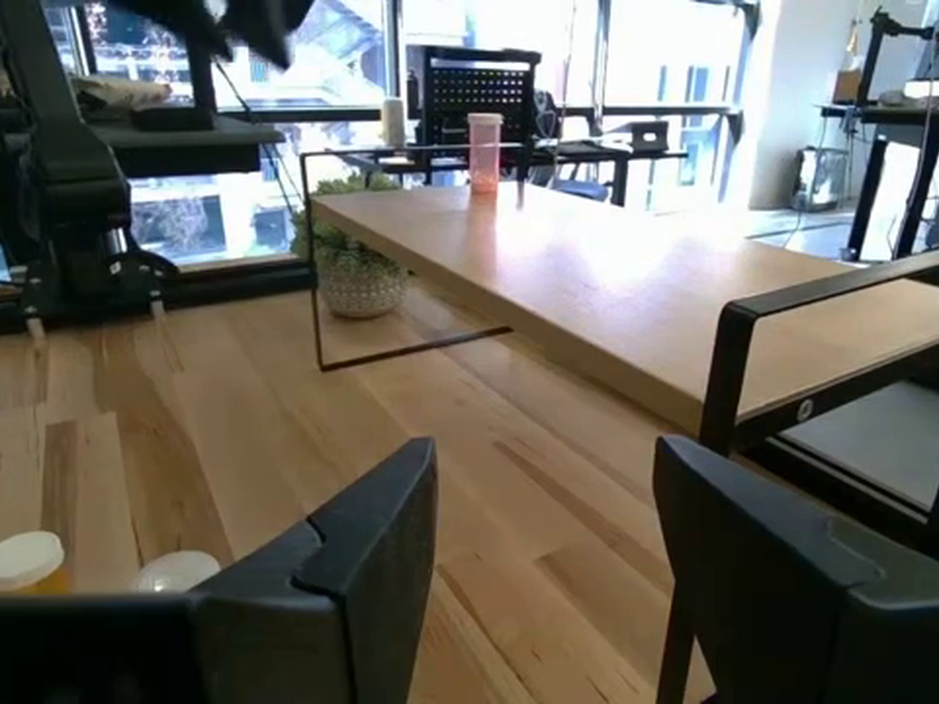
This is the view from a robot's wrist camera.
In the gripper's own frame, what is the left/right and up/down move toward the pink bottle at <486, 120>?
left 1.8 centimetres / up 5.2 centimetres
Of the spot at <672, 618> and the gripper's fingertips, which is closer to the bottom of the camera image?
the spot at <672, 618>
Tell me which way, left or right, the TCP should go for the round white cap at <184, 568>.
left
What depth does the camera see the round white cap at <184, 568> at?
approx. 24.2 centimetres
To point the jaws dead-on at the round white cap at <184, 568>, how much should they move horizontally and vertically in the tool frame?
left 13.0 centimetres / down 10.7 centimetres
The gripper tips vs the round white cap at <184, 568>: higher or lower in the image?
higher
